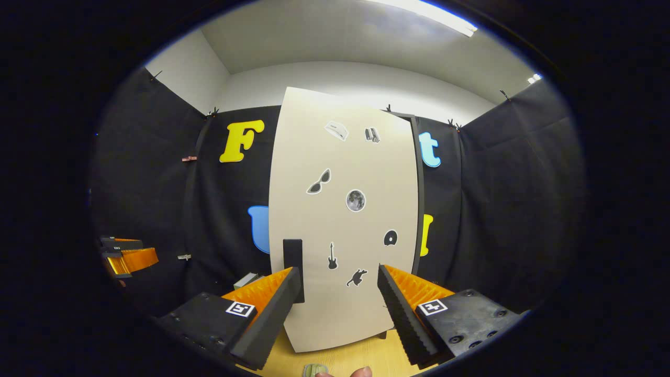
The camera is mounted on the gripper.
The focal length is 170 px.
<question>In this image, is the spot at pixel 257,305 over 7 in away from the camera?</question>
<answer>no</answer>
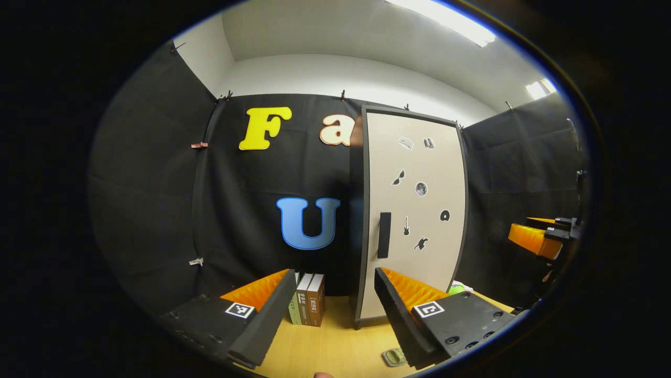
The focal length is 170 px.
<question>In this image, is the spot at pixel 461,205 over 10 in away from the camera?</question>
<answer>yes</answer>
